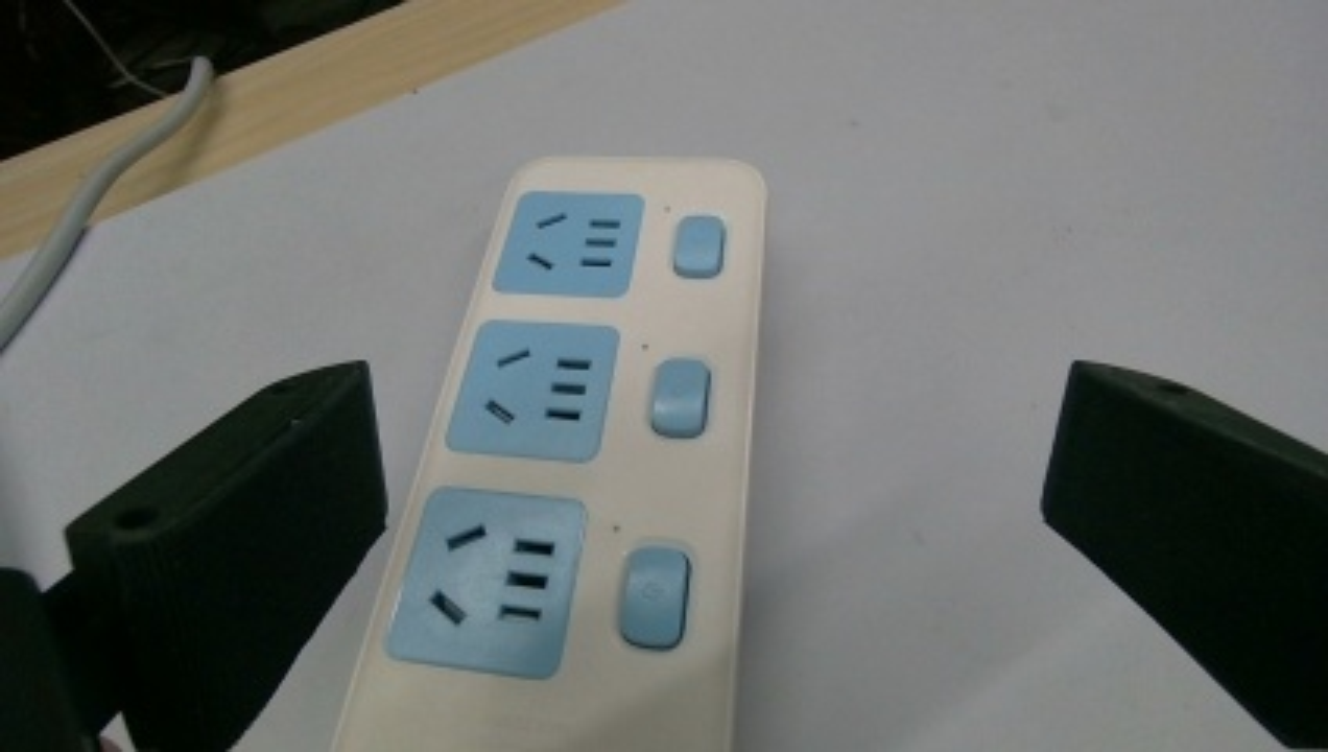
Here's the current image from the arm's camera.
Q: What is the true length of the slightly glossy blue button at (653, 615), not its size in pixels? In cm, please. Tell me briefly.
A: 1.8 centimeters, roughly.
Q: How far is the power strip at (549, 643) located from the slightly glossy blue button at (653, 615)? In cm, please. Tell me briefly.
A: Best guess: 2.0 centimeters.
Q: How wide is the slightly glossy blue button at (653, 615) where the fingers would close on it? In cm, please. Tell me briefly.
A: Probably around 1.1 centimeters.
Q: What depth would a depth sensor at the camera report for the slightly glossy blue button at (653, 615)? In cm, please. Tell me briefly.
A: About 12.3 centimeters from the camera.
